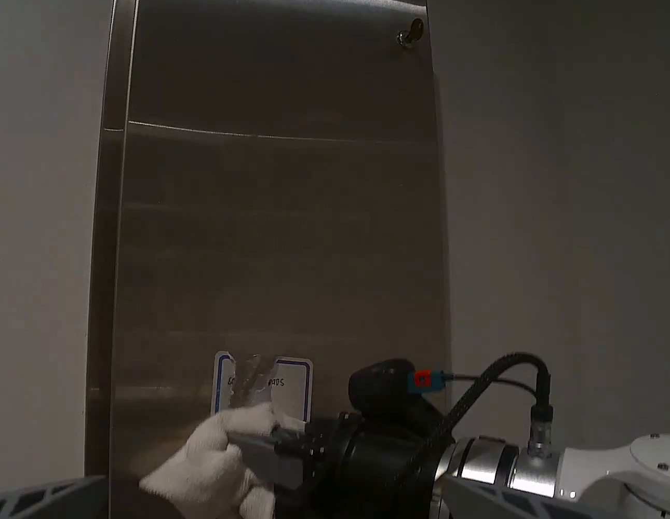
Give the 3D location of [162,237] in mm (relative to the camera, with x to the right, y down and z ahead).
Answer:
(-129, -20, 379)

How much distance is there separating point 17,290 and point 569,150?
0.678 m

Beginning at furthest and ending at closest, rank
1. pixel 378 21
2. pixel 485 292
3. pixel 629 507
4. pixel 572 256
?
pixel 572 256
pixel 485 292
pixel 378 21
pixel 629 507

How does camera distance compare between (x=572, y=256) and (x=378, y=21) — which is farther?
(x=572, y=256)

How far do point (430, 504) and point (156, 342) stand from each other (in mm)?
220

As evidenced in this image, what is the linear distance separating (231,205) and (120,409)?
183 millimetres

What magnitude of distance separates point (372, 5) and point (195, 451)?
0.460 metres

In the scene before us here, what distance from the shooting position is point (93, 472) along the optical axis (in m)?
0.319

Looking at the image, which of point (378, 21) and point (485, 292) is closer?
point (378, 21)

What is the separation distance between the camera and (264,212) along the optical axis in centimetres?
42.3

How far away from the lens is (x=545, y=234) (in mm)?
659

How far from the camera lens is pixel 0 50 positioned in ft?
1.348

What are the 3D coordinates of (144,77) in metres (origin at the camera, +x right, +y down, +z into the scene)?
(-0.150, -0.150, 0.404)

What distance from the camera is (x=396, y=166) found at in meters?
0.501

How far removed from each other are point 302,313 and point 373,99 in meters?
0.224

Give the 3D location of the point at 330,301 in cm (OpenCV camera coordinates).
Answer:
(-0.2, 3.4, 43.3)

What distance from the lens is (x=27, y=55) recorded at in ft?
1.380

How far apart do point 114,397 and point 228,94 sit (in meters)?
0.266

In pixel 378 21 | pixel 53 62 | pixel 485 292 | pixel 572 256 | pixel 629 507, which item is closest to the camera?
pixel 629 507

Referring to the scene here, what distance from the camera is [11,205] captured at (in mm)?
386

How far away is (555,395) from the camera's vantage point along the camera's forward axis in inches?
24.03

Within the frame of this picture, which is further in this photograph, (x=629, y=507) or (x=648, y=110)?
(x=648, y=110)

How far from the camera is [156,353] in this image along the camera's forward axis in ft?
1.167
